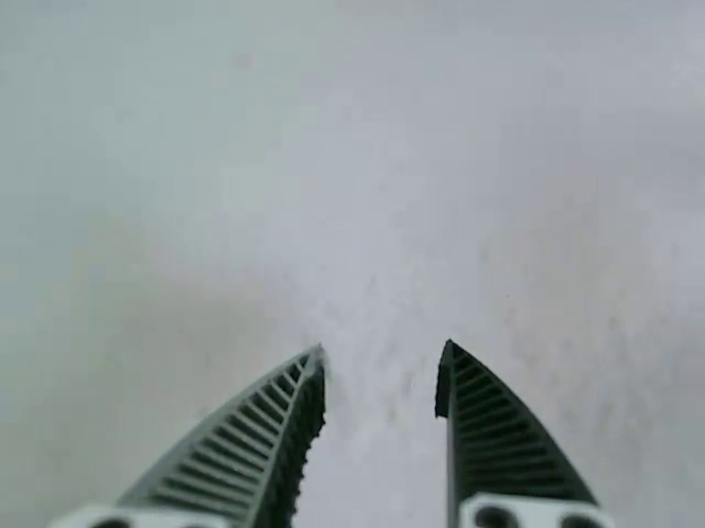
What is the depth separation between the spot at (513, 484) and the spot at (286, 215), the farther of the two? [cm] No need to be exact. 16 centimetres.
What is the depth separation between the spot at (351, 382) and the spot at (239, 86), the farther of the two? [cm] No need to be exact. 5 centimetres.
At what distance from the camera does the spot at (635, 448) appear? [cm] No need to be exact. 21 centimetres.
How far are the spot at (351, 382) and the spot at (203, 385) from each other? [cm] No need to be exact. 7 centimetres.
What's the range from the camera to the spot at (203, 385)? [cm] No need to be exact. 22 centimetres.
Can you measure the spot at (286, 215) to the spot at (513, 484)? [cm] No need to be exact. 18 centimetres.
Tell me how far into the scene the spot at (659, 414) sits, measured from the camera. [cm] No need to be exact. 21 centimetres.
